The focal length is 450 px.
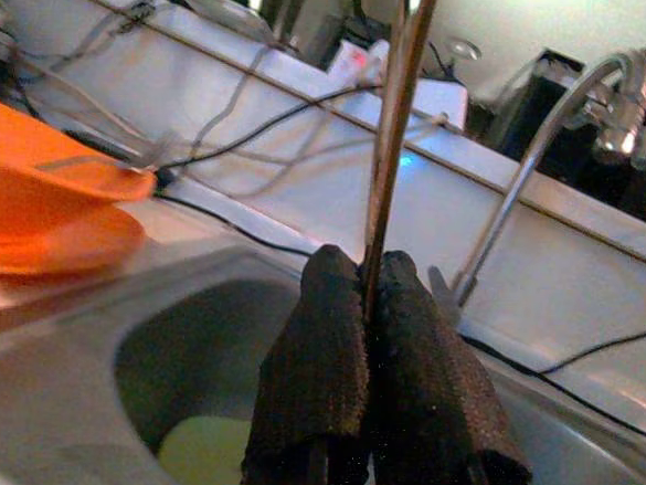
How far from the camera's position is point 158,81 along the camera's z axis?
592mm

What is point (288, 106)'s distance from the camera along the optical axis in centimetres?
56.8

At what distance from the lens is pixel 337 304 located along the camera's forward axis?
0.236 feet

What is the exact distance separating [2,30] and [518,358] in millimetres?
786

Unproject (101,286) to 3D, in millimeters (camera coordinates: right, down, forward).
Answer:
(-139, 28, 277)

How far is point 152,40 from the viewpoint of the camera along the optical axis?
592 mm

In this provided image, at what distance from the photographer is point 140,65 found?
1.953 ft

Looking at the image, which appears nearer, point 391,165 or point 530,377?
point 391,165

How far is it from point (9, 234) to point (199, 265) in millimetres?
196

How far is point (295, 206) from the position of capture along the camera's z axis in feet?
1.911

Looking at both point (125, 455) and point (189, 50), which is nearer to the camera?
point (125, 455)

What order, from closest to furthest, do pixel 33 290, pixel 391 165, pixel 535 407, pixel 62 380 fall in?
pixel 391 165, pixel 62 380, pixel 33 290, pixel 535 407

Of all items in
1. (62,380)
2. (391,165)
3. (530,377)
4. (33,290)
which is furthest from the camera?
(530,377)

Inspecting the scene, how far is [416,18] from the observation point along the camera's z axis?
0.196 ft

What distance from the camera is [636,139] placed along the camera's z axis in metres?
0.307

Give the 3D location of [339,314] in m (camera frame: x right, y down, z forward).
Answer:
(0.003, 0.011, 0.069)

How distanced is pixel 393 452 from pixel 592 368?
24.23 inches

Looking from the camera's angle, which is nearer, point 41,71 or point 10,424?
point 10,424

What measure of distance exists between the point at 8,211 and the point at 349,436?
0.708ft

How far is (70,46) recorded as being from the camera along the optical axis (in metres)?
0.609

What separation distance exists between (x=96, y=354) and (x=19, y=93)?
56.3 cm

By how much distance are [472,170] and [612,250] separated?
0.201 m

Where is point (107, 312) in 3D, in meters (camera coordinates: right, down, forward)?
(-0.122, 0.039, 0.251)
